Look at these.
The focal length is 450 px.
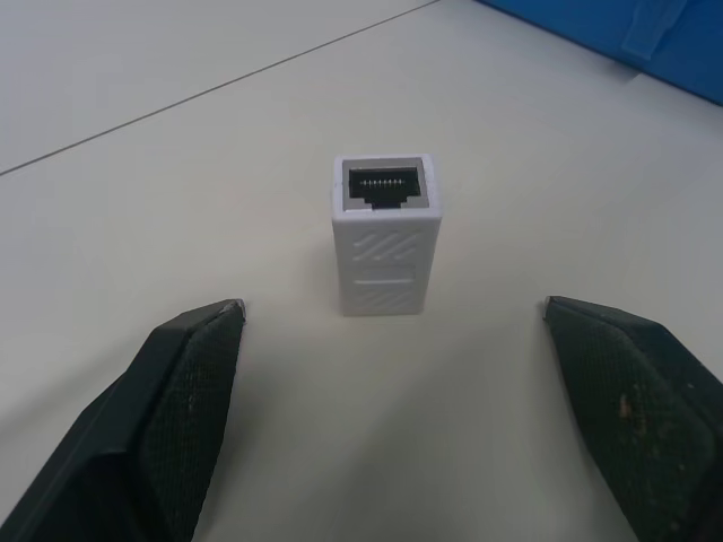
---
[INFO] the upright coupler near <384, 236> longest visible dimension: 3.8cm
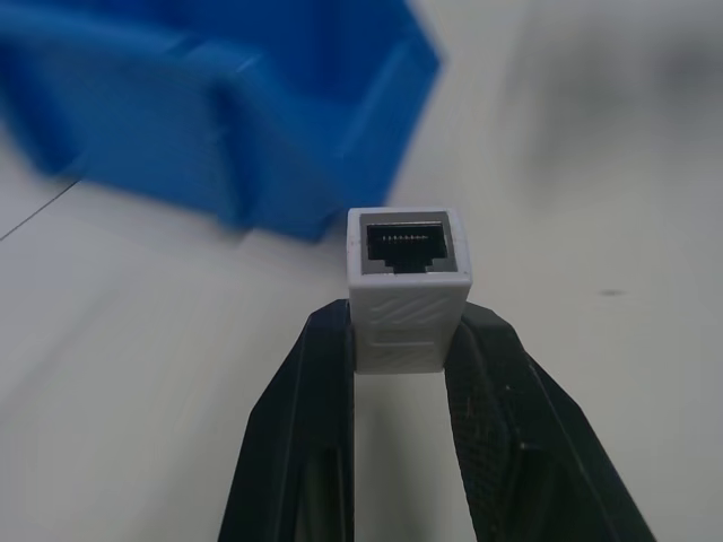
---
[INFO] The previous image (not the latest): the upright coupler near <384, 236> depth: 9.0cm
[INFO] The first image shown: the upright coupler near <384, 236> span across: 2.1cm
